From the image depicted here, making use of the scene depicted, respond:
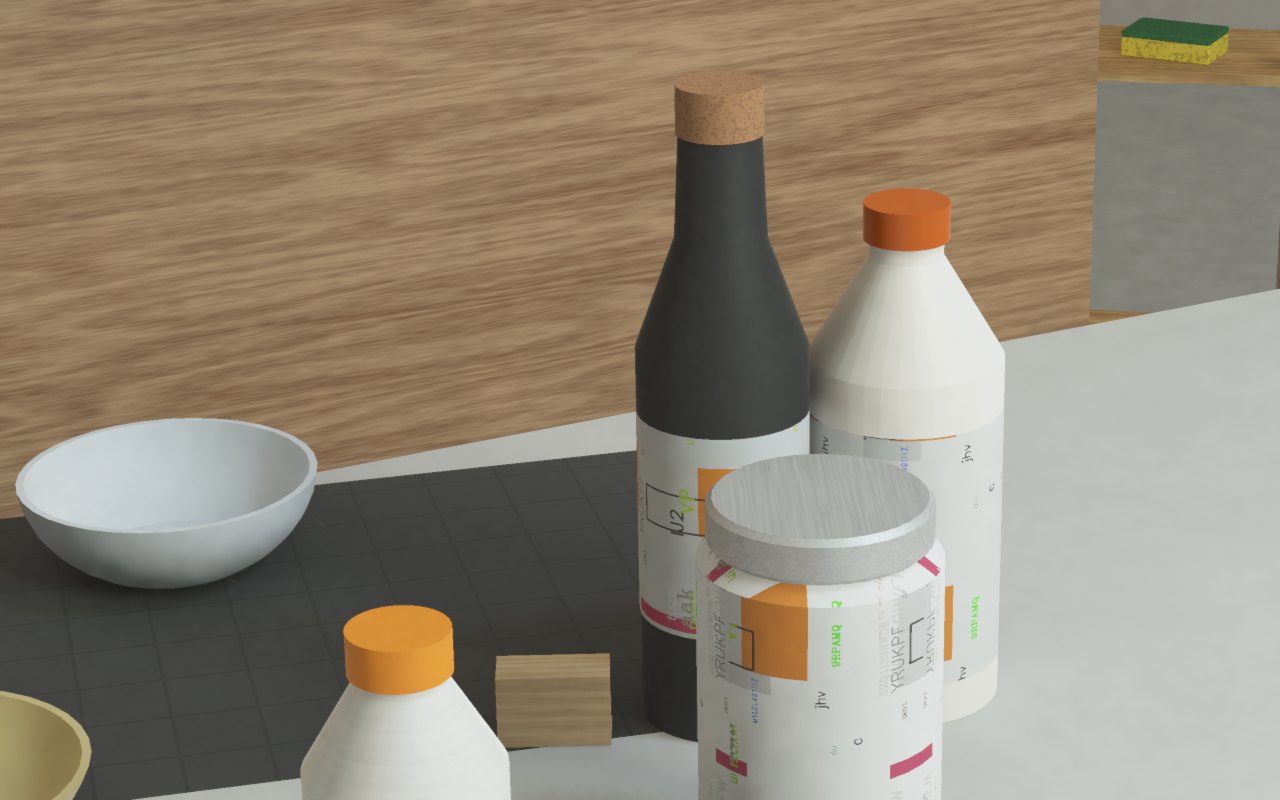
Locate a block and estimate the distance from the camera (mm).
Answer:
(553, 700), 1089 mm

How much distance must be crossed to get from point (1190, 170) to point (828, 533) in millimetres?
3753

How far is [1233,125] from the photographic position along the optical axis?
4798mm

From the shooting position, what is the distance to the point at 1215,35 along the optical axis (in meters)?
2.883

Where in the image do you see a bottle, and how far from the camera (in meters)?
[708,370], 1.045 meters

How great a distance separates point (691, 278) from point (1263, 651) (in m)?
0.275

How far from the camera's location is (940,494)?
1.074 m

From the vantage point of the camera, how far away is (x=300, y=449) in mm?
1259

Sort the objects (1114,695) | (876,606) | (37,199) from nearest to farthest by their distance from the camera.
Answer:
(876,606)
(1114,695)
(37,199)

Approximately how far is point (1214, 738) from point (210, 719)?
356 mm

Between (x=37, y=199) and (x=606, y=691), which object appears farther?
(x=37, y=199)

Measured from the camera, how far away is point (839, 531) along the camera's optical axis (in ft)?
3.049

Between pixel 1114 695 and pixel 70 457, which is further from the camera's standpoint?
pixel 70 457

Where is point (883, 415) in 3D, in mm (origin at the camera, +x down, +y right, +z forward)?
(5, 83, 1063)

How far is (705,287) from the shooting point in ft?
3.426

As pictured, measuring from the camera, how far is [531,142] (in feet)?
5.667

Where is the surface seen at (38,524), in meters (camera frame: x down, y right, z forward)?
(0.048, -0.232, 1.203)

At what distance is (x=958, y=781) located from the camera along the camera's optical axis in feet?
3.499

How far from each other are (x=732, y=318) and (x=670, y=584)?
0.327 ft
